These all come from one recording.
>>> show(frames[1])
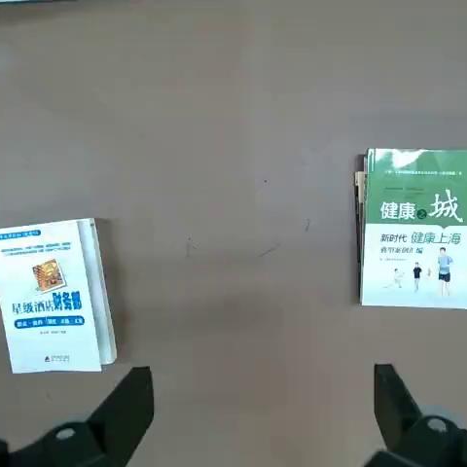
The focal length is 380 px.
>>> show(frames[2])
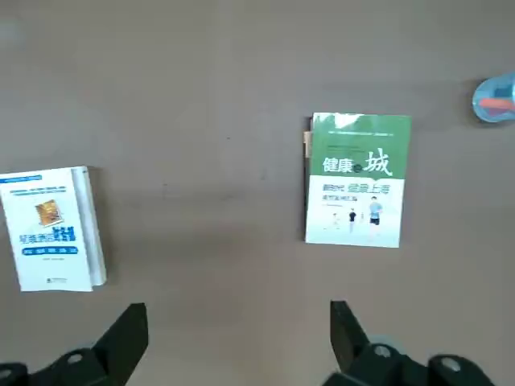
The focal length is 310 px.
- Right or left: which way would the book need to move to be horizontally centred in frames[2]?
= left
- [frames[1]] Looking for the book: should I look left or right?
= left
